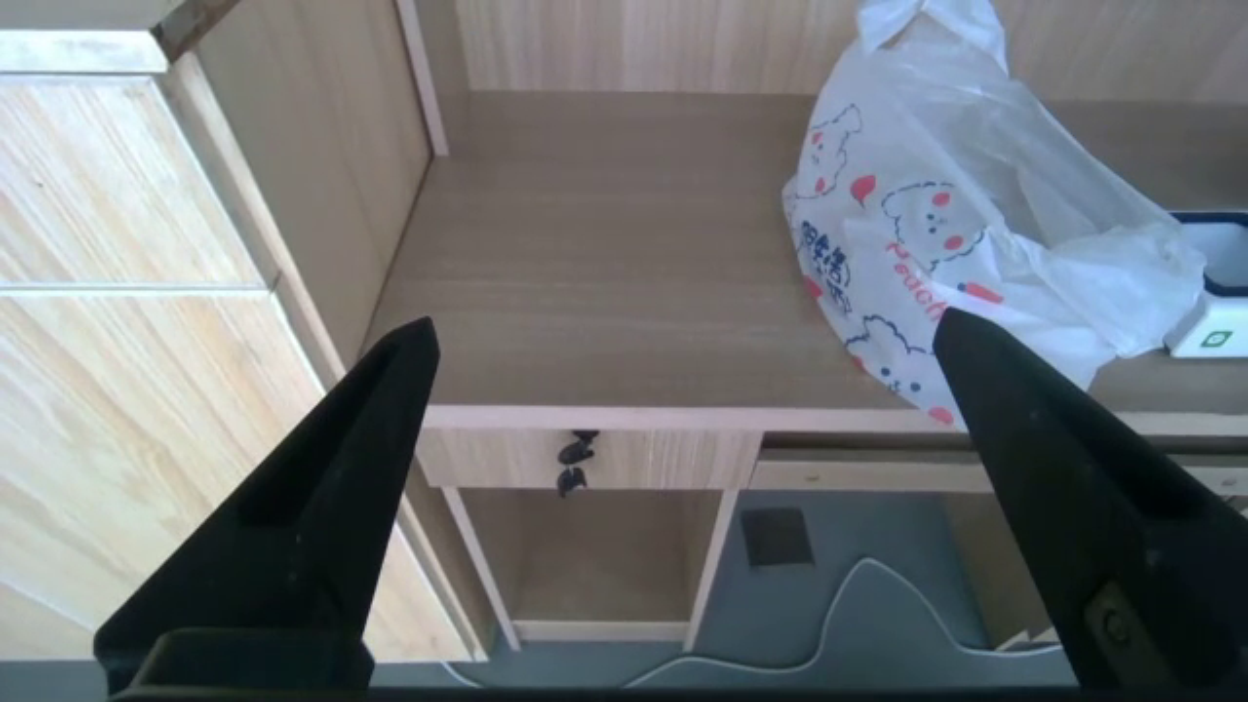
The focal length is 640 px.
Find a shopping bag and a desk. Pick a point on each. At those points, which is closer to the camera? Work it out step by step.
Shopping bag: at (977, 215), depth ≈ 38.2 cm
Desk: at (584, 273), depth ≈ 54.1 cm
Compare the depths: 38.2 < 54.1
Closer to the camera: shopping bag
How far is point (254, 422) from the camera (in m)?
0.48
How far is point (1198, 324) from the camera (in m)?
0.46
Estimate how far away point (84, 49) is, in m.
0.27
